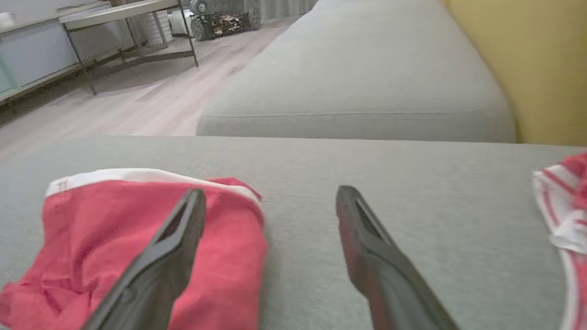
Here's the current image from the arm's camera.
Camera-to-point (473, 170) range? 30.3 centimeters
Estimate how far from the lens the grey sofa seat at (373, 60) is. 65.8 centimeters
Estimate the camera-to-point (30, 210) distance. 33.4 centimeters
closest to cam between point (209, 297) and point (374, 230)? Point (374, 230)
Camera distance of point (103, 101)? 193.2 centimeters
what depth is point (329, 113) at 55.7 centimeters
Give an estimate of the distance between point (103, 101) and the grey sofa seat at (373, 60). 184.6 centimeters
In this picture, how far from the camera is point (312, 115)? 56.4 centimeters
